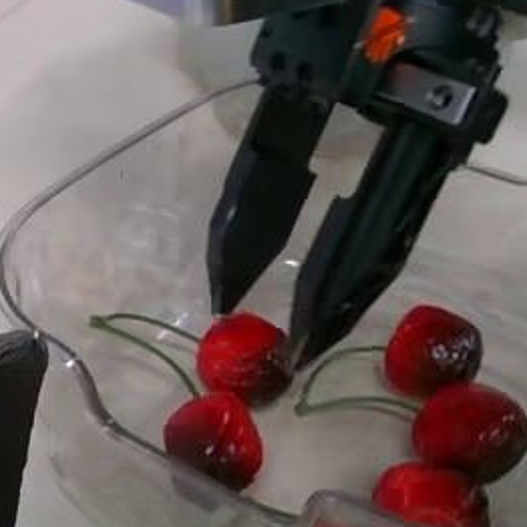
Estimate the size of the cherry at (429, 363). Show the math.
Real span ≈ 2.9 cm
Endpoints: (414, 395), (454, 314)
Apparent span = √((454 − 414)² + (395 − 314)²) = 90 px
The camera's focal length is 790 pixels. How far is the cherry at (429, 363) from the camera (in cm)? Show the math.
Distance from the camera = focal length × real span ÷ apparent span = 790 × 2.9 ÷ 90 = 25.5 cm
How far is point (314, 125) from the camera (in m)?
0.228
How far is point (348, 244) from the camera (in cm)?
21.0
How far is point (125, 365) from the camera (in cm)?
25.3
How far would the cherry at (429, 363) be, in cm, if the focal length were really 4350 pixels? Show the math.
Distance from the camera = focal length × real span ÷ apparent span = 4350 × 2.9 ÷ 90 = 140.2 cm
